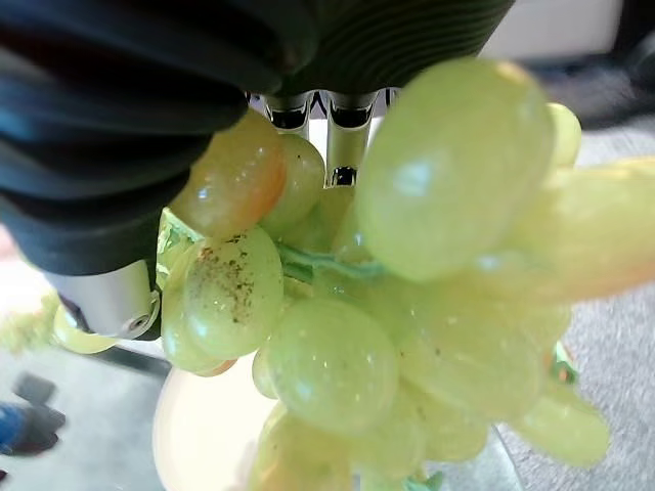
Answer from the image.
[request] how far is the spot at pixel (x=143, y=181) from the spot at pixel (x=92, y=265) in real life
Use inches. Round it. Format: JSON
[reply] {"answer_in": 1}
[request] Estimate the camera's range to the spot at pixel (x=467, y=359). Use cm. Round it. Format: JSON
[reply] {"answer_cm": 7}
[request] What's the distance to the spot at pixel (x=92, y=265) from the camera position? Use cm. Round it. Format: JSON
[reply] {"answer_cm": 6}
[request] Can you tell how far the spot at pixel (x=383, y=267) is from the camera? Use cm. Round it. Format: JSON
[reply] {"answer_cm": 8}
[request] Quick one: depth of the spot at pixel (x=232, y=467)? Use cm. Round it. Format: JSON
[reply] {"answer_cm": 29}
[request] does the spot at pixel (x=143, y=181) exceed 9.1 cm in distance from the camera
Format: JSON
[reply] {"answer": false}
